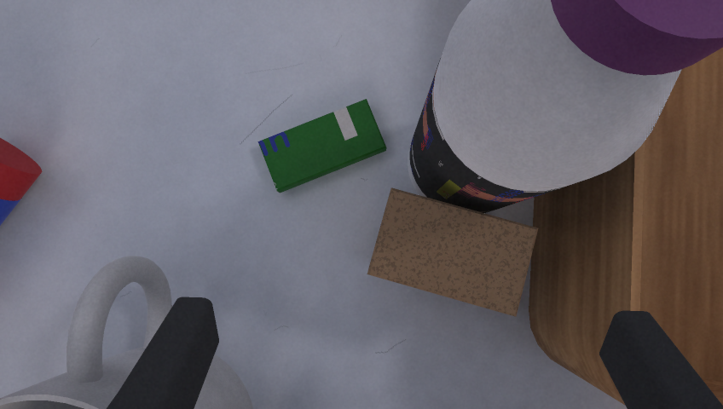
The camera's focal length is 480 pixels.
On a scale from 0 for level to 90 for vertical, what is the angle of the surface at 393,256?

0 degrees

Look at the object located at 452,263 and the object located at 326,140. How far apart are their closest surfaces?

2.5 cm

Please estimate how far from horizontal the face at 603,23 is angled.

90 degrees

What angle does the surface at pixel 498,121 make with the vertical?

22 degrees

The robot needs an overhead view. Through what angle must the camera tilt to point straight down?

6 degrees

